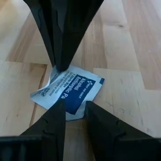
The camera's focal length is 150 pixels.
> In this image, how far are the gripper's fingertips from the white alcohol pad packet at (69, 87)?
around 0.6 in
